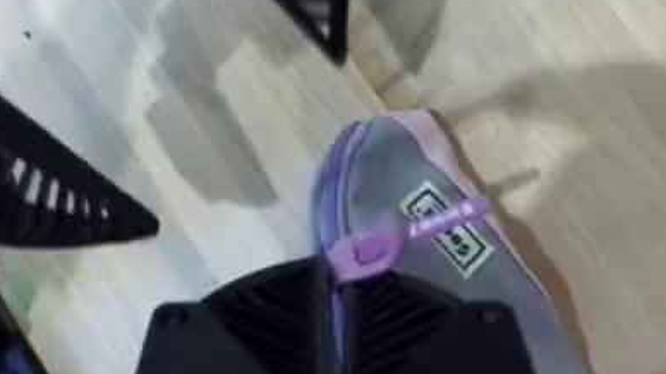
Out of the point at x=646, y=345 and the point at x=67, y=182, which is closer in? Answer in JSON.

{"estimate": "point at x=67, y=182"}

distance from the point at x=369, y=174 to the point at x=67, y=182, in cm? Answer in JSON.

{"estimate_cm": 11.2}

How far into the scene is the point at x=326, y=196, counting from the camera, in cm? Answer in JSON.

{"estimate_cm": 23.9}

Could you check which is nearer to the camera, the point at x=260, y=277 or the point at x=189, y=203? Answer in JSON.

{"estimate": "point at x=260, y=277"}

Tell me the distance from the viewpoint to the point at x=369, y=174. I need it in cm. Answer in JSON.

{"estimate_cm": 25.0}

